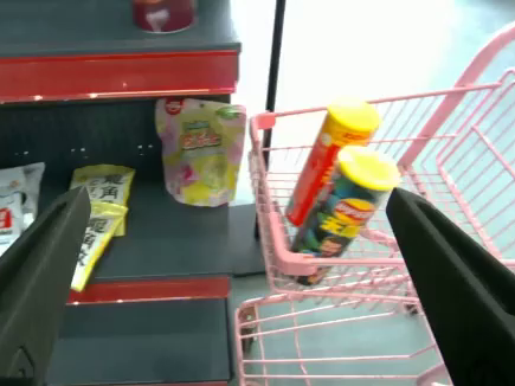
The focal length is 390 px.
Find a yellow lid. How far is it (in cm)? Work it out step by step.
Position in the image: (367, 166)
Endpoints: (338, 157), (400, 181)
Apparent size = sqrt((400 - 338)**2 + (181 - 157)**2) = 66 px
Real size ~ 6.9 cm
Depth = focal length * real size / apparent size = 390 * 6.9 / 66 = 40.8 cm
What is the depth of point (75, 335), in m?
1.033
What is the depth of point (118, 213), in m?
0.759
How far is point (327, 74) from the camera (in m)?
2.237
